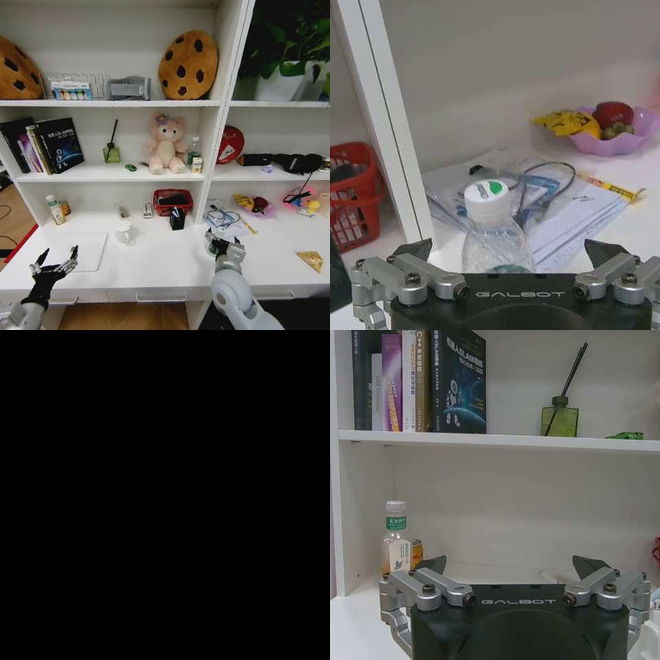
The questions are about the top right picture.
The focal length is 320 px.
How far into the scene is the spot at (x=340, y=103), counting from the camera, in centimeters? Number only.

55.2

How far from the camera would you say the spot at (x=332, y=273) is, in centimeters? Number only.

35.8

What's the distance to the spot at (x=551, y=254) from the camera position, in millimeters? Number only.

410

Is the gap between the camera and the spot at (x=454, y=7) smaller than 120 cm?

yes

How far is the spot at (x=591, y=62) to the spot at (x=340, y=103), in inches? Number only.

21.6

